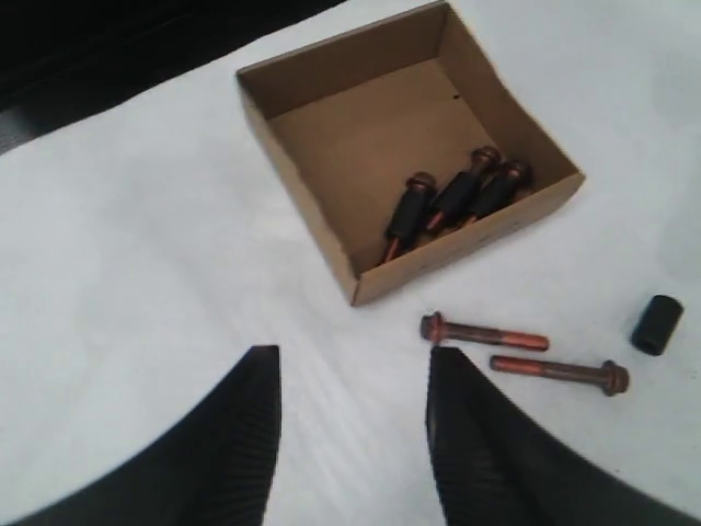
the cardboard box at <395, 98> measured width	15.0 cm.
